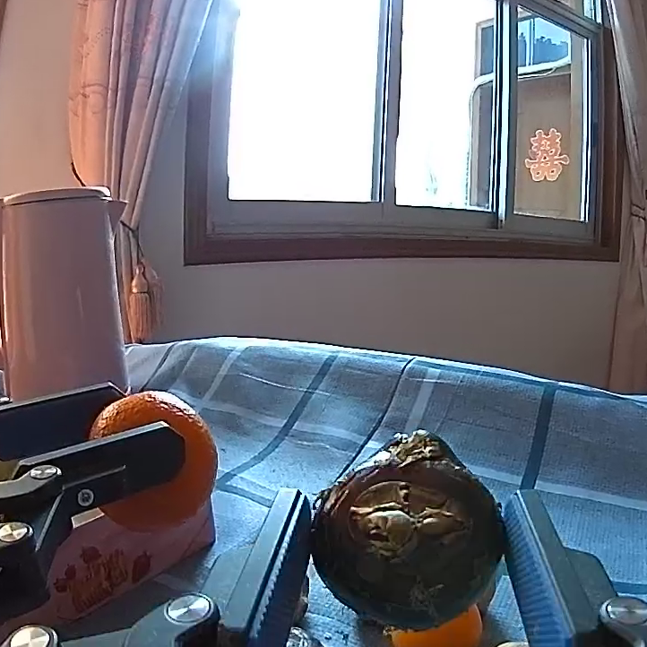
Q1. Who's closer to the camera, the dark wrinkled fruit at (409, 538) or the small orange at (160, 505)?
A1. dark wrinkled fruit

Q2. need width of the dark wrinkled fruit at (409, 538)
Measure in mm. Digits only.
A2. 40

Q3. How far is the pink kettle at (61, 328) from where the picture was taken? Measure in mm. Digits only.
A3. 455

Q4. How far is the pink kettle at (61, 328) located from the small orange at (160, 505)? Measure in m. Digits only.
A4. 0.393

